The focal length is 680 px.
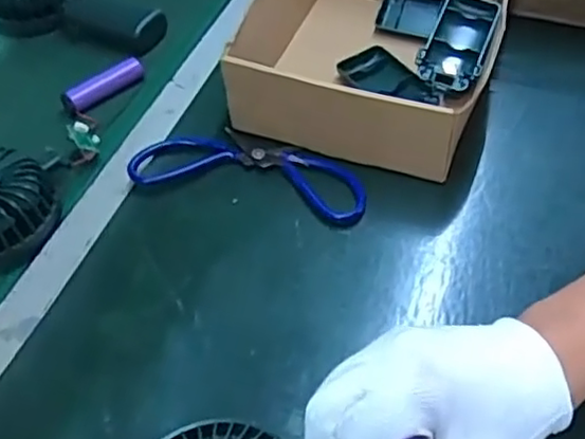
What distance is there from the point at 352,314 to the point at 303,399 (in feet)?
0.206

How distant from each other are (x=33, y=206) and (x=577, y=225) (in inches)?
14.67

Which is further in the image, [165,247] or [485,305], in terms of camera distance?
[165,247]

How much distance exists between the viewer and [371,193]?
497 millimetres

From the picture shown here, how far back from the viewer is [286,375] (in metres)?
0.413

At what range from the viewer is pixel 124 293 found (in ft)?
1.477

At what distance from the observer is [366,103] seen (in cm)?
45.5

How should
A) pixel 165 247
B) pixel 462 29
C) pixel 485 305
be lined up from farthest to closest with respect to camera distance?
pixel 462 29
pixel 165 247
pixel 485 305

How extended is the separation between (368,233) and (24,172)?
238 mm

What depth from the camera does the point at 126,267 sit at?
0.463 m

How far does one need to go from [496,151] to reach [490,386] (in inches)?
9.93

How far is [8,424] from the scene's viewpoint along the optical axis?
1.311 ft

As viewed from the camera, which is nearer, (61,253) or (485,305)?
(485,305)

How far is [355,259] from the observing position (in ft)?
1.512

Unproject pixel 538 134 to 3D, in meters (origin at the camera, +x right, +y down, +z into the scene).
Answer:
(0.193, -0.066, 0.514)

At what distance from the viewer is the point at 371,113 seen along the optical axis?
1.504ft

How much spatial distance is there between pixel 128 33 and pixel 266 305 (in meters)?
0.306

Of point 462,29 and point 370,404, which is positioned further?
point 462,29

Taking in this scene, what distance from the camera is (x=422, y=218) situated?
482mm

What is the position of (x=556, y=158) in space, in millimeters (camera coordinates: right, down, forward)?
(201, -47, 500)

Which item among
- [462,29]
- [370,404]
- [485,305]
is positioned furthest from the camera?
[462,29]

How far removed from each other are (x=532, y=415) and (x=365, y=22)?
40.9 centimetres

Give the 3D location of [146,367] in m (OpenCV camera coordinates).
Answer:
(-0.084, 0.087, 0.419)
